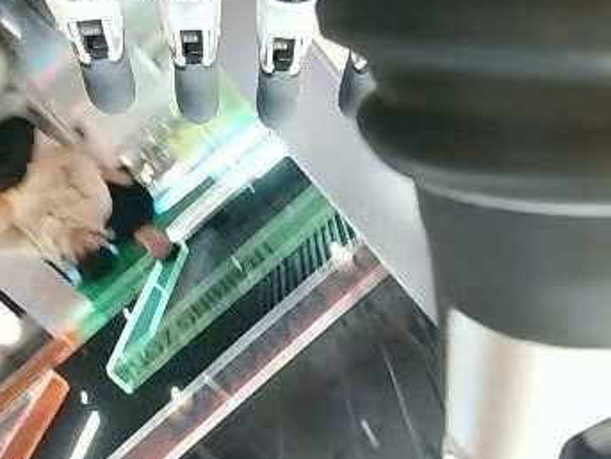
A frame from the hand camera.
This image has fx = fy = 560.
* **camera-to-point at 446,248 distance:** 7.9 centimeters.
* **depth reading for the point at 120,61:** 15.4 centimeters.
* **viewer distance to the point at 542,88:** 6.1 centimeters.
* **Euclidean distance the point at 574,237 to the point at 433,66:** 2.5 centimeters.
* **the point at 592,324 depth:** 7.4 centimeters.
* **the point at 574,237 depth from viewpoint:** 6.8 centimeters.
* **estimated depth of the point at 599,379:** 8.0 centimeters.
* **depth to the point at 433,66:** 6.3 centimeters.
